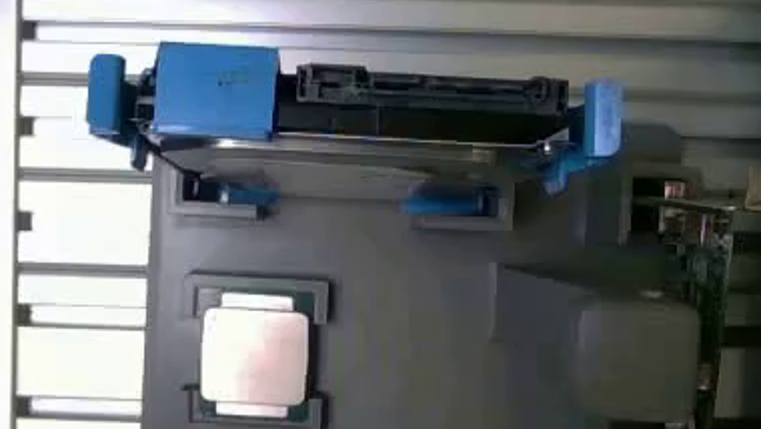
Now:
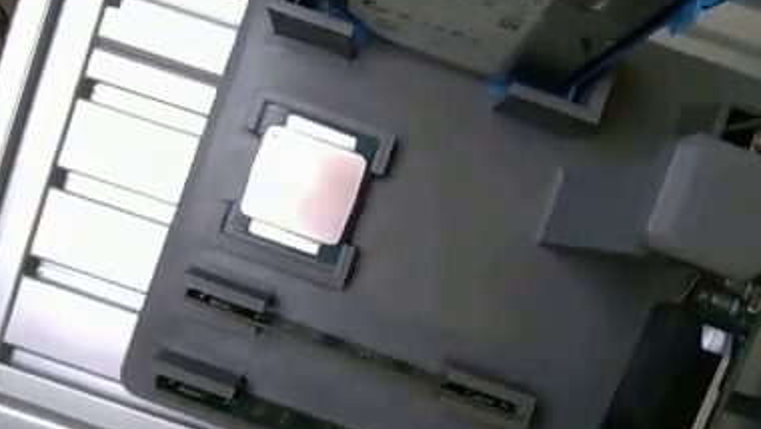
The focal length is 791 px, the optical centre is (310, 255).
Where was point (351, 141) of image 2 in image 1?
[287, 301]
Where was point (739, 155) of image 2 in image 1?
[640, 313]
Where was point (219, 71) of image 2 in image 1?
[143, 262]
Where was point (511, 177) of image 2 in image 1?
[449, 285]
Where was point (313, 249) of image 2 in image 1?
[282, 413]
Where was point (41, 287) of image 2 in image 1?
out of view
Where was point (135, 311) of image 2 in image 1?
out of view
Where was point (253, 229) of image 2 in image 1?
[220, 410]
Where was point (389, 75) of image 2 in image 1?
[305, 223]
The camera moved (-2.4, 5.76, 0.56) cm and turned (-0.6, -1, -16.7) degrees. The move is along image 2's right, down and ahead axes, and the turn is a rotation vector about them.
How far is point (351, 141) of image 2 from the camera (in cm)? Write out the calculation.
Same point in image 1: (287, 301)
Lens distortion: small
Corrected for the turn = (287, 301) rotated by (0.6, 1, 16.7) degrees = (290, 286)
Shift in y = 286 - 141 = 145 px
Pixels from centre = 286 - 255 = 31 px
Depth = (focal length · move down - pixels from centre · move ahead) / shift = (791 · 5.76 - 31 · 0.56) / 145 = (4556.16 - 17.36) / 145 = 4538.8 / 145 = 31.3 cm
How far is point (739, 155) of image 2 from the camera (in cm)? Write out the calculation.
Same point in image 1: (640, 313)
Lens distortion: small
Corrected for the turn = (640, 313) rotated by (0.6, 1, 16.7) degrees = (626, 400)
Shift in y = 400 - 155 = 245 px
Pixels from centre = 400 - 255 = 145 px
Depth = (focal length · move down - pixels from centre · move ahead) / shift = (791 · 5.76 - 145 · 0.56) / 245 = (4556.16 - 81.2) / 245 = 4474.96 / 245 = 18.3 cm
